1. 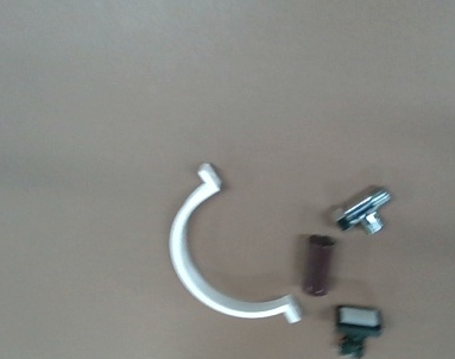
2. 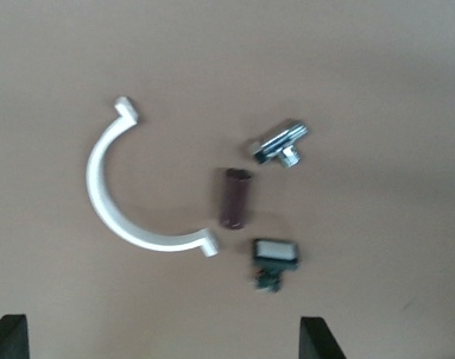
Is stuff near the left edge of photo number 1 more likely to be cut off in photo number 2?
yes

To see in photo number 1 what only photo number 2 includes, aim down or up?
down

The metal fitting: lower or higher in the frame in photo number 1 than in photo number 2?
lower

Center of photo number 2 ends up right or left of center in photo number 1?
right

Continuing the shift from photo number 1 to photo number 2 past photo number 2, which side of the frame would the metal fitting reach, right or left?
left

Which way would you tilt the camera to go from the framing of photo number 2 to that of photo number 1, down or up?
up

